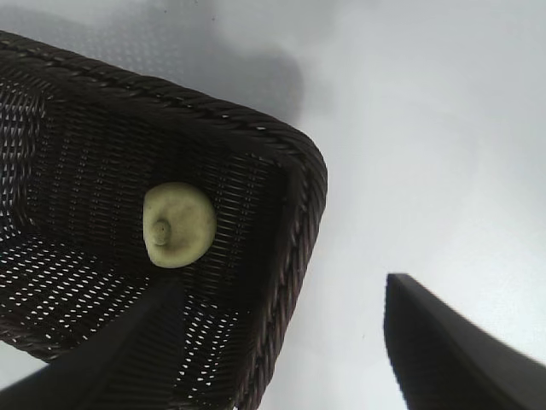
If you stretched a string from the point at (177, 225) straight to the dark woven basket at (299, 213), how long would it be (millimetres)? No need to be exact. Answer in JSON.
Answer:
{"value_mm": 126}
Taking the dark woven basket at (299, 213) as the reference, how far behind it is the point at (279, 94) in depth (millimetres)? No need to be exact. Answer in JSON.
Answer:
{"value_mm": 109}
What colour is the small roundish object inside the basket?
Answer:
It is a pale yellowish-green.
Estimate the distance that separates the point at (352, 185) and the point at (426, 361). In millimetres, please. No need to be exact. Answer in JSON.
Answer:
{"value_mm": 230}
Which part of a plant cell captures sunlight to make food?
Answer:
The chloroplast
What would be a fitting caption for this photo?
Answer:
A small roundish object rests inside a dark woven basket on a pale surface.
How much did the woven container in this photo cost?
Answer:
Can't tell from the photo
